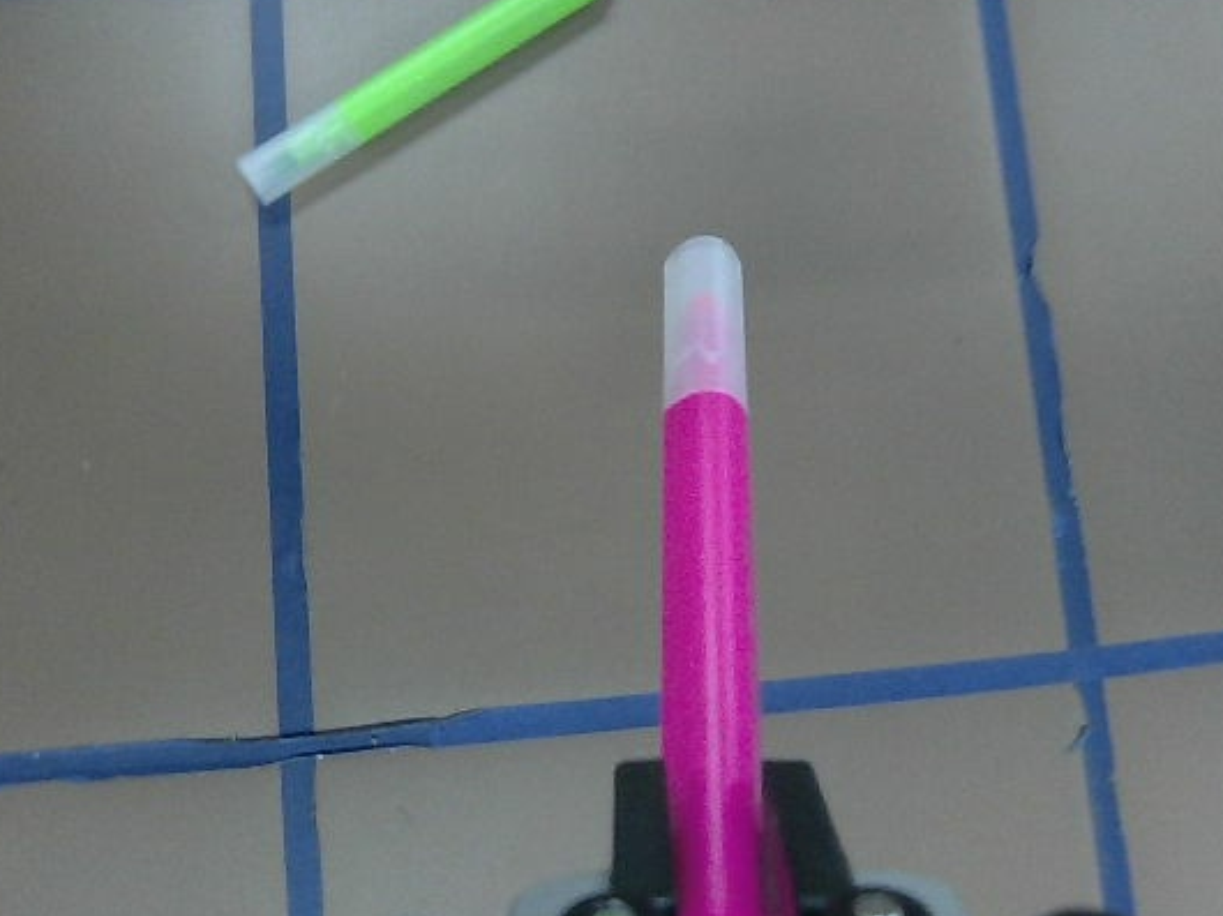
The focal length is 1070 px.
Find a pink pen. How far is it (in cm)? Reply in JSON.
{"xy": [709, 628], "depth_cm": 16.0}
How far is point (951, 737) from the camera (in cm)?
32.2
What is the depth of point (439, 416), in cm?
32.6
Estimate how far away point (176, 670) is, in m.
0.31
